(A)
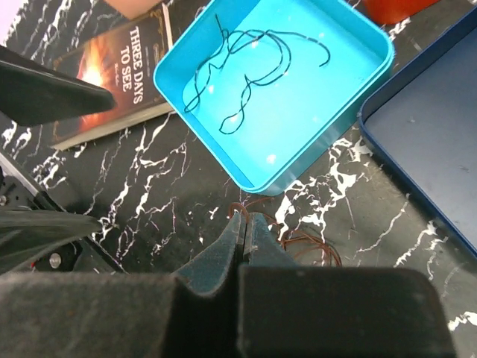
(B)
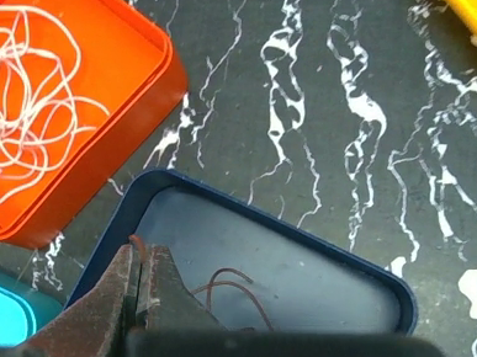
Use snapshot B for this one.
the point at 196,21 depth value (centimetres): 41.6
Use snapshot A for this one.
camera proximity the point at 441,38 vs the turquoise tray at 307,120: point at 441,38
